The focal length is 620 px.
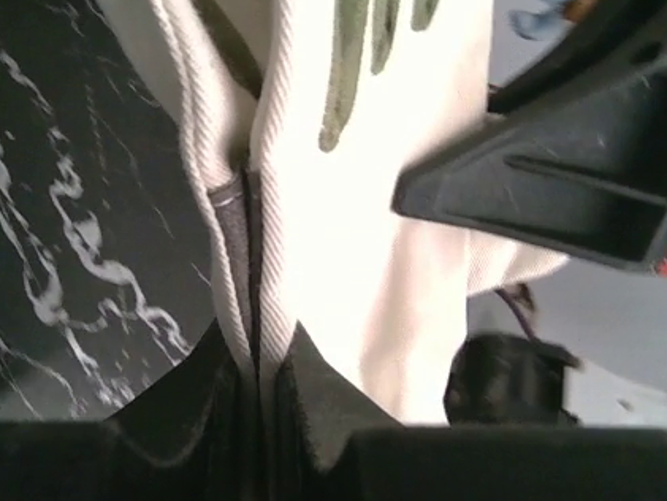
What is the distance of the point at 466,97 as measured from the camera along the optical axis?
19.7 cm

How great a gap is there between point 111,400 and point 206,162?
279 mm

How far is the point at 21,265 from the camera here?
0.308 metres

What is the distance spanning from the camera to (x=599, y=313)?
28.76 inches

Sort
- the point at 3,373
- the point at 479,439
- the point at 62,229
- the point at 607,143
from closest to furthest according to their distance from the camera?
the point at 479,439 → the point at 607,143 → the point at 3,373 → the point at 62,229

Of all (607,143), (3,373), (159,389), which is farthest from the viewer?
(3,373)

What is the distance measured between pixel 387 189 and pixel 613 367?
65.6 cm

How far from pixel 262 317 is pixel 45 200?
269 millimetres

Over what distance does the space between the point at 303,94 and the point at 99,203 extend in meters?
0.293

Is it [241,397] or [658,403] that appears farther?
[658,403]

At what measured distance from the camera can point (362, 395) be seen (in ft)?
0.305

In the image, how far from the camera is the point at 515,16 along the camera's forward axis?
0.626m

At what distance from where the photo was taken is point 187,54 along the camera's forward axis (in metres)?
0.091

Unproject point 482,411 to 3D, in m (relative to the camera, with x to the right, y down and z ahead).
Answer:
(0.096, 0.105, 0.418)

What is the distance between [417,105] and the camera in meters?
0.186

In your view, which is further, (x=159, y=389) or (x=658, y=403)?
(x=658, y=403)

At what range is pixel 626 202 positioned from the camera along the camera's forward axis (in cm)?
20.7

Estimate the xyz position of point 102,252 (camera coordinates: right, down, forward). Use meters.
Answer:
(-0.134, 0.001, 0.347)

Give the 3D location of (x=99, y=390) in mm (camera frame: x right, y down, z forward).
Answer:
(-128, 77, 329)

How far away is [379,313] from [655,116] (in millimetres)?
102

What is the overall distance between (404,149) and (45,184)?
22.5cm

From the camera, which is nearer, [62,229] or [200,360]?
[200,360]

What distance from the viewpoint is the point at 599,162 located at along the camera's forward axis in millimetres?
204
